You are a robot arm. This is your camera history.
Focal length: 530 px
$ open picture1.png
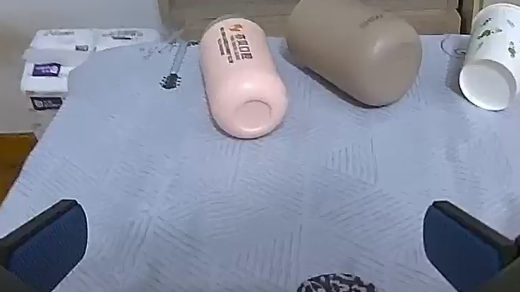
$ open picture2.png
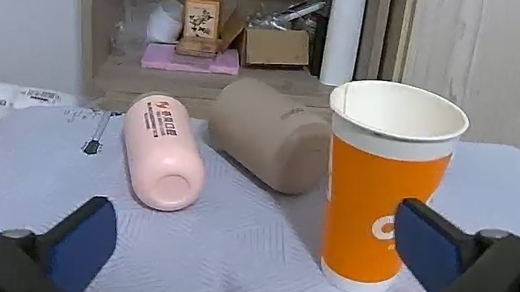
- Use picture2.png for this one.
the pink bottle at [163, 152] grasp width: 6 centimetres
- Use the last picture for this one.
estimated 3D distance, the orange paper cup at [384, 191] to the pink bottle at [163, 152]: 18 centimetres
